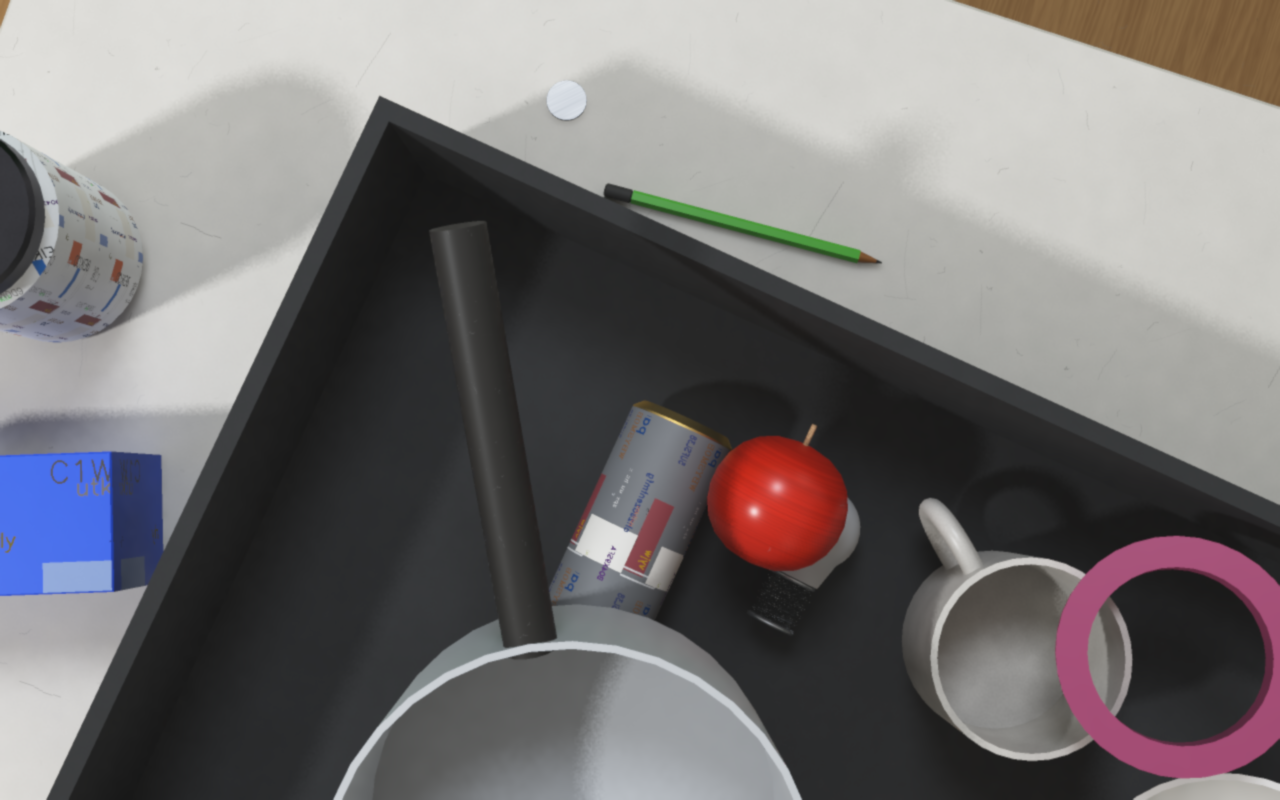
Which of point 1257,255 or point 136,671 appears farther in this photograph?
point 1257,255

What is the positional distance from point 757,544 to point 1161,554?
0.175 meters

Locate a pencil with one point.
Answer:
(737, 224)

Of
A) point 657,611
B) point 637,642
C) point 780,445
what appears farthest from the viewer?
point 657,611

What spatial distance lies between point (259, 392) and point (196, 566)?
89 mm

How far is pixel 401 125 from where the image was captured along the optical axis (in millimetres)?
697

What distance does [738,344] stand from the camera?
80.9 cm

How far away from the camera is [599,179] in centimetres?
81.6

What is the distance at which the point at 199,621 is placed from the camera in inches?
30.29

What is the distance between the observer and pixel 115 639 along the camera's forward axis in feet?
2.637

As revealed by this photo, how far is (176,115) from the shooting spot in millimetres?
819

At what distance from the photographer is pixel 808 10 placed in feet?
2.694

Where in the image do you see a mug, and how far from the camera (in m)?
(1004, 645), 0.796 m

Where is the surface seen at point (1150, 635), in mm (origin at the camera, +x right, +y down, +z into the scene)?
(256, 118, 800)

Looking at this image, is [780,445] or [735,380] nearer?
[780,445]

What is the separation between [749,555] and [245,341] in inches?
11.19

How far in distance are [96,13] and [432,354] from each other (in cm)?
24.8

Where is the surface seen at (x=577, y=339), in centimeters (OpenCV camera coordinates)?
(-3.2, -3.1, 80.9)

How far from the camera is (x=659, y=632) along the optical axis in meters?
0.713
